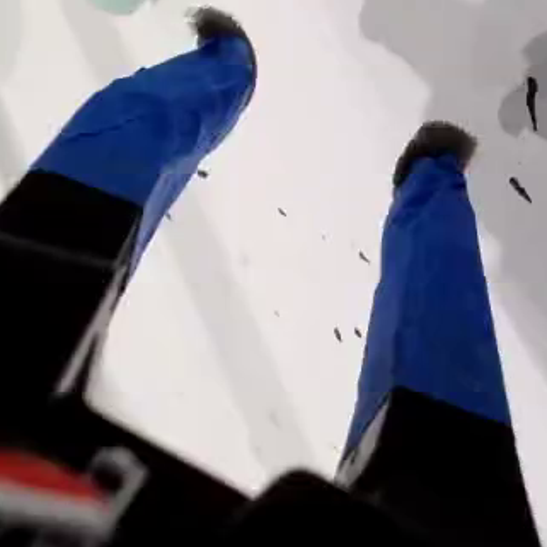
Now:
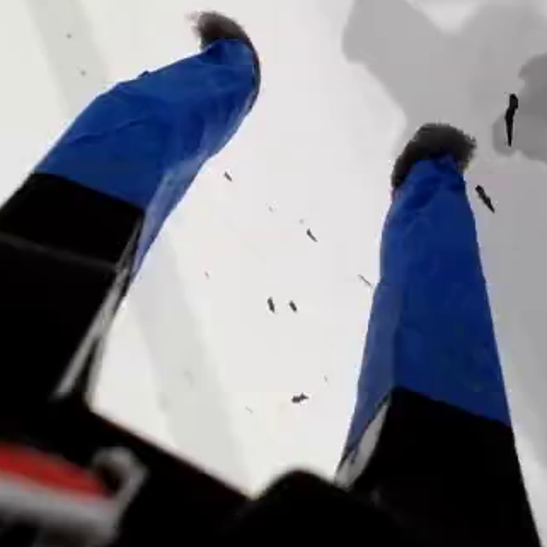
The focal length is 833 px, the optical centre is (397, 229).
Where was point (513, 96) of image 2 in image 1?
[531, 79]
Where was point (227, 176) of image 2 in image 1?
[281, 212]
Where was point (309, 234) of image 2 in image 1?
[361, 256]
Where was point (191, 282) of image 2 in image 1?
[265, 323]
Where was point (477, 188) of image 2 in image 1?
[511, 180]
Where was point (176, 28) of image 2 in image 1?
hidden
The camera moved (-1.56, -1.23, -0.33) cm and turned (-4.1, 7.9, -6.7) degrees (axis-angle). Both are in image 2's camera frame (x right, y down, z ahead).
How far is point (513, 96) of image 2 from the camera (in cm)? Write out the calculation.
In image 1: (531, 79)
Lens distortion: small
Corrected for the turn = (531, 79) rotated by (4.1, -7.9, 6.7) degrees = (436, 29)
Disparity in x = 436 - 513 = -77 px
Pixels from centre = 436 - 397 = 39 px
Depth = (focal length * move right - pixels from centre * move ahead) / disparity = (833 * (-1.56) - 39 * (-0.33)) / (-77) = (-1299.48 - (-12.87)) / (-77) = -1286.61 / (-77) = 16.7 cm
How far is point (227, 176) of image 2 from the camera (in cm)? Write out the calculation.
In image 1: (281, 212)
Lens distortion: small
Corrected for the turn = (281, 212) rotated by (4.1, -7.9, 6.7) degrees = (167, 130)
Disparity in x = 167 - 227 = -60 px
Pixels from centre = 167 - 397 = -230 px
Depth = (focal length * move right - pixels from centre * move ahead) / disparity = (833 * (-1.56) - (-230) * (-0.33)) / (-60) = (-1299.48 - 75.9) / (-60) = -1375.38 / (-60) = 22.9 cm
